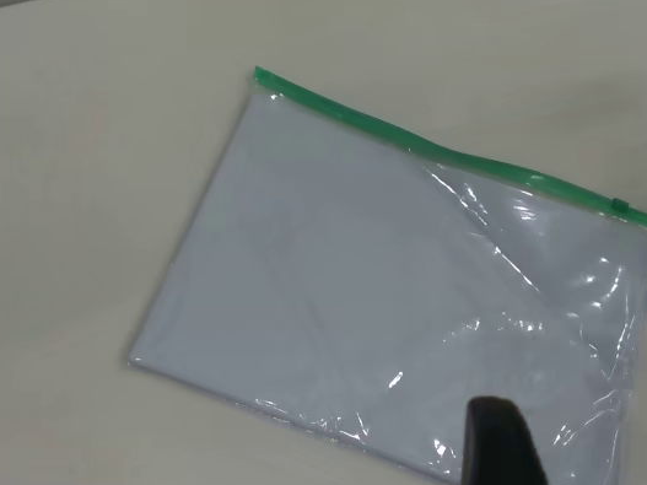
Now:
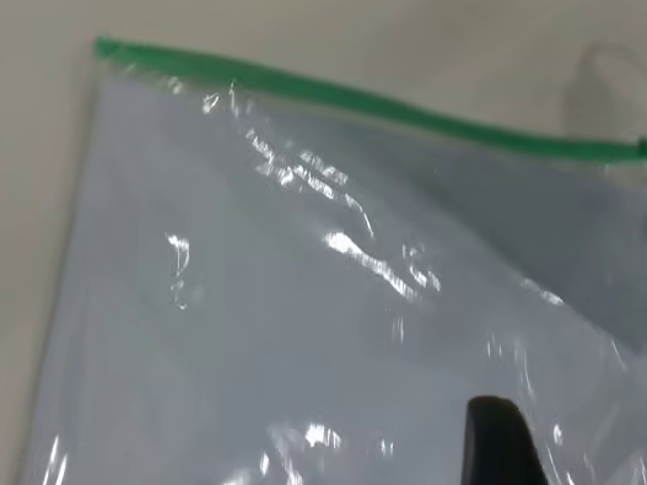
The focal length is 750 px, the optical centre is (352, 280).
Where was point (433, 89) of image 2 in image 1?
[486, 151]
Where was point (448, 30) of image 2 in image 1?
[506, 112]
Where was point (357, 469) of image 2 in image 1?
[367, 417]
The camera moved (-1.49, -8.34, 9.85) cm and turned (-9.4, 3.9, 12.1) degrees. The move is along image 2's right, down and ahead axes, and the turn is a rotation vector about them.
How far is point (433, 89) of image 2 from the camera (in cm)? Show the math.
Match in image 1: (486, 151)
Lens distortion: small
Corrected for the turn = (486, 151) rotated by (9.4, -3.9, -12.1) degrees = (395, 1)
Disparity in y = 1 - 89 = -88 px
Pixels from centre = 1 - 280 = -279 px
Depth = (focal length * move down - pixels from centre * move ahead) / disparity = (750 * (-8.34) - (-279) * 9.85) / (-88) = (-6255 - (-2748.15)) / (-88) = -3506.85 / (-88) = 39.9 cm
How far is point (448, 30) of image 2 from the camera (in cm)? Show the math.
Match in image 1: (506, 112)
Lens distortion: small
Corrected for the turn = (506, 112) rotated by (9.4, -3.9, -12.1) degrees = (407, -45)
Disparity in y = -45 - 30 = -75 px
Pixels from centre = -45 - 280 = -325 px
Depth = (focal length * move down - pixels from centre * move ahead) / disparity = (750 * (-8.34) - (-325) * 9.85) / (-75) = (-6255 - (-3201.25)) / (-75) = -3053.75 / (-75) = 40.7 cm
